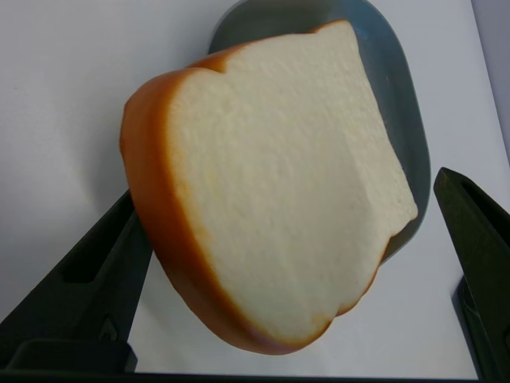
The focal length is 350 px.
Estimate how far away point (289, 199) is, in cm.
11.3
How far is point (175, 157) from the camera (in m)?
0.086
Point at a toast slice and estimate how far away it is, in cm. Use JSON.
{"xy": [268, 186], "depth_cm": 10.7}
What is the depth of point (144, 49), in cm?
14.7
